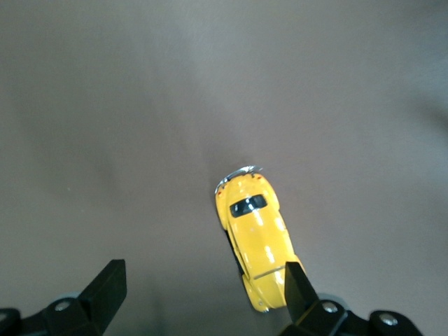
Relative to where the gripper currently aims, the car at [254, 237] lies 0.032m right and 0.006m up.
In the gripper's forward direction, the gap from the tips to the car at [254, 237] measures 0.033m.
